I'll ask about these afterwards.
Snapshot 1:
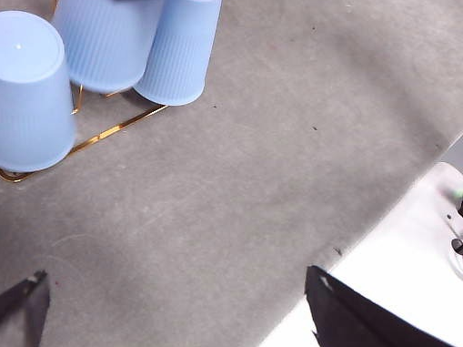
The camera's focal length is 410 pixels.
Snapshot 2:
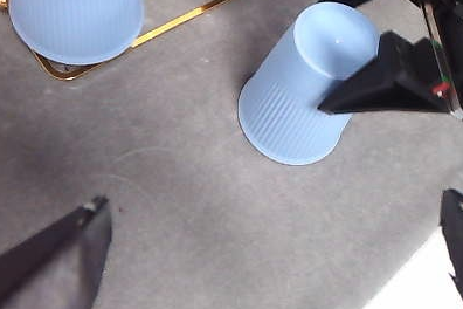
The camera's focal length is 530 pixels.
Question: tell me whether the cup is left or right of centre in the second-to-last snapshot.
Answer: left

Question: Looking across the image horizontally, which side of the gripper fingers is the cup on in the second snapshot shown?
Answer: right

